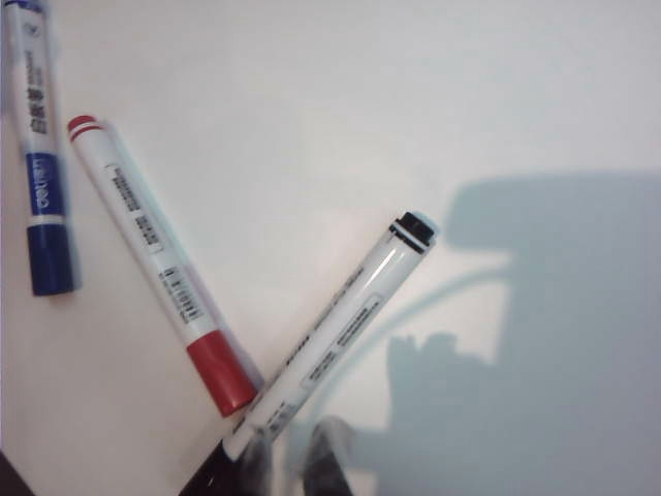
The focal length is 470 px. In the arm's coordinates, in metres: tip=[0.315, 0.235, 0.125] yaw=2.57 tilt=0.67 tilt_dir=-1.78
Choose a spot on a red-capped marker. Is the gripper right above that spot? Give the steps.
Red-capped marker: at (166, 268)
Where the gripper would land: (379, 360)
Gap right in the image ≈ -0.087 m
Gap up in the image ≈ 0.033 m
Image right, in the arm's axes = (cos(yaw), sin(yaw)) = (cos(2.57), sin(2.57)) = (-0.841, 0.541)
Image up, in the arm's axes = (-sin(yaw), cos(yaw)) = (-0.541, -0.841)
Move = gap right * image right + gap up * image up = -0.087 * (-0.841, 0.541) + 0.033 * (-0.541, -0.841) = (0.055, -0.075) m
New position = tip + move = (0.315, 0.235) + (0.055, -0.075) = (0.370, 0.160) m
Length of the move = sqrt(0.055^2 + (-0.075)^2) = 0.093 m
Lined up (within 0.02 m)? 0.093 >= 0.02, so no
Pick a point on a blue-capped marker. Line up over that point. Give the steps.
Blue-capped marker: at (26, 23)
Where the gripper would land: (379, 360)
Gap right in the image ≈ -0.168 m
Gap up in the image ≈ 0.148 m
Image right, in the arm's axes = (cos(yaw), sin(yaw)) = (cos(2.57), sin(2.57)) = (-0.841, 0.541)
Image up, in the arm's axes = (-sin(yaw), cos(yaw)) = (-0.541, -0.841)
Move = gap right * image right + gap up * image up = -0.168 * (-0.841, 0.541) + 0.148 * (-0.541, -0.841) = (0.061, -0.215) m
New position = tip + move = (0.315, 0.235) + (0.061, -0.215) = (0.376, 0.020) m
Length of the move = sqrt(0.061^2 + (-0.215)^2) = 0.223 m
Lined up already (within 0.02 m)? 0.223 >= 0.02, so no
